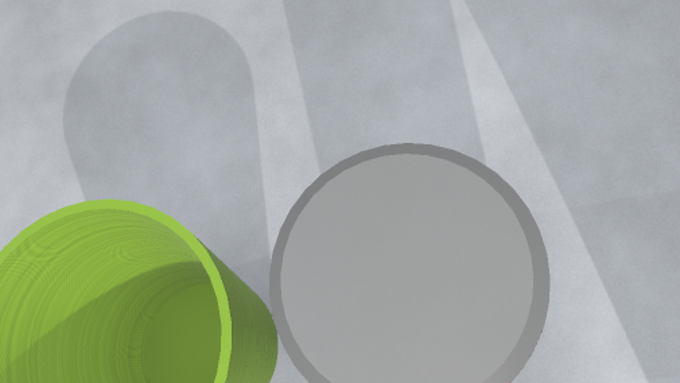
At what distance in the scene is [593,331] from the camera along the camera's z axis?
0.843 ft

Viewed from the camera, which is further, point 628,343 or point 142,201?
point 142,201

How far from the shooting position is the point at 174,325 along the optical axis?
28.5 cm

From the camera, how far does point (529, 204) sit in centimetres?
27.3

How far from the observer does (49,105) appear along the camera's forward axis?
1.076ft

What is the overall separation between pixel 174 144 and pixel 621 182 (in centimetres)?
19.4

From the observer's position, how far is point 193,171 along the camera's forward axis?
0.30 meters

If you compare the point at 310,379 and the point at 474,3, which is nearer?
the point at 310,379

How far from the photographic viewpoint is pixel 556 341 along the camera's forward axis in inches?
10.18

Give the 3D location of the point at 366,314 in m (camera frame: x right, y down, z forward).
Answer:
(0.006, 0.028, 0.153)

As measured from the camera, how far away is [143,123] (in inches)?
12.44

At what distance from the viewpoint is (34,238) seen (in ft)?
0.69

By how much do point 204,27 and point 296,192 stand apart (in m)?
0.10

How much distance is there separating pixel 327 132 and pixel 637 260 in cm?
13.8

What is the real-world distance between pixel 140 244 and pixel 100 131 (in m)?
0.10

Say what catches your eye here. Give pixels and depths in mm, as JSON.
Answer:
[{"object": "can", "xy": [410, 283], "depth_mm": 153}, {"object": "cup", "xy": [111, 331], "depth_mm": 265}]

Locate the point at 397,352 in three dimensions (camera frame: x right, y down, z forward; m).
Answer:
(0.013, 0.036, 0.150)

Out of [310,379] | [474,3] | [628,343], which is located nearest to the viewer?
[310,379]
